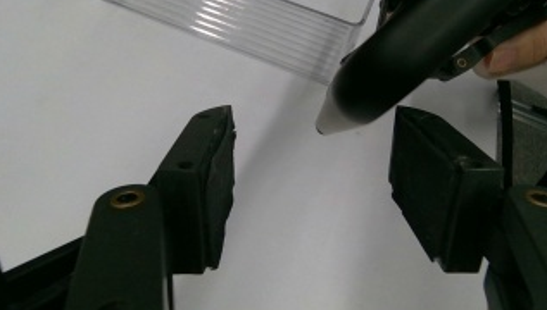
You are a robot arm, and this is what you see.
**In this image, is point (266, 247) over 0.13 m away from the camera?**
yes

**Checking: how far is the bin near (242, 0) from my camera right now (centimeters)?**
38.8 cm

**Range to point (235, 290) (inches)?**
9.6 in

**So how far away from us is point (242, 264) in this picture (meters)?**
0.253 m

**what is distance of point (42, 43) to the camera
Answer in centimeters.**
33.2 cm

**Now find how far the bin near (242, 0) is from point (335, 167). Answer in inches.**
8.3 in

